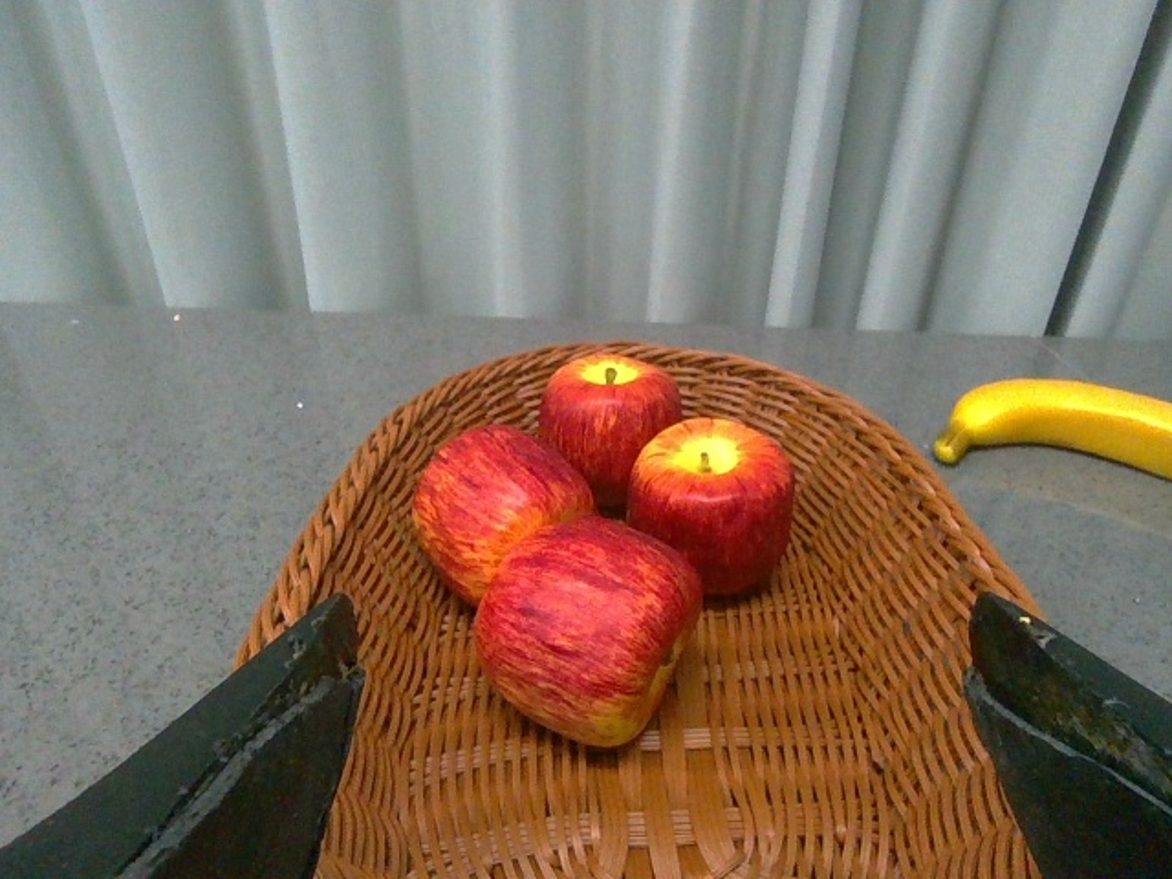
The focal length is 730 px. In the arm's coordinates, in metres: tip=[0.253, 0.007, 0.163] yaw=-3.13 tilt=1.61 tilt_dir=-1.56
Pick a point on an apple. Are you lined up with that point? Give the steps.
Apple: at (588, 614)
Going straight down, the gripper lands: below the image
Error right in the image: about -0.007 m
Error up in the image: about 0.089 m
Image right, in the arm's axes = (cos(yaw), sin(yaw)) = (cos(-3.13), sin(-3.13)) = (-1.000, -0.012)
Image up, in the arm's axes = (-sin(yaw), cos(yaw)) = (0.012, -1.000)
Move = error right * image right + error up * image up = -0.007 * (-1.000, -0.012) + 0.089 * (0.012, -1.000) = (0.008, -0.089) m
New position = tip + move = (0.253, 0.007) + (0.008, -0.089) = (0.261, -0.082) m
Length of the move = sqrt(0.008^2 + (-0.089)^2) = 0.089 m
Lined up (within 0.02 m)? 0.089 >= 0.02, so no
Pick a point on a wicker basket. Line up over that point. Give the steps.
Wicker basket: at (812, 746)
Going straight down, the gripper lands: below the image
Error right in the image: about 0.070 m
Error up in the image: about 0.092 m
Image right, in the arm's axes = (cos(yaw), sin(yaw)) = (cos(-3.13), sin(-3.13)) = (-1.000, -0.012)
Image up, in the arm's axes = (-sin(yaw), cos(yaw)) = (0.012, -1.000)
Move = error right * image right + error up * image up = 0.070 * (-1.000, -0.012) + 0.092 * (0.012, -1.000) = (-0.069, -0.093) m
New position = tip + move = (0.253, 0.007) + (-0.069, -0.093) = (0.184, -0.086) m
Length of the move = sqrt((-0.069)^2 + (-0.093)^2) = 0.116 m
Already lined up (within 0.02 m)? 0.116 >= 0.02, so no
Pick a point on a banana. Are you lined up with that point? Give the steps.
Banana: at (1096, 420)
Going straight down, the gripper lands: below the image
Error right in the image: about 0.295 m
Error up in the image: about 0.308 m
Image right, in the arm's axes = (cos(yaw), sin(yaw)) = (cos(-3.13), sin(-3.13)) = (-1.000, -0.012)
Image up, in the arm's axes = (-sin(yaw), cos(yaw)) = (0.012, -1.000)
Move = error right * image right + error up * image up = 0.295 * (-1.000, -0.012) + 0.308 * (0.012, -1.000) = (-0.291, -0.312) m
New position = tip + move = (0.253, 0.007) + (-0.291, -0.312) = (-0.038, -0.305) m
Length of the move = sqrt((-0.291)^2 + (-0.312)^2) = 0.427 m
Lined up (within 0.02 m)? 0.427 >= 0.02, so no
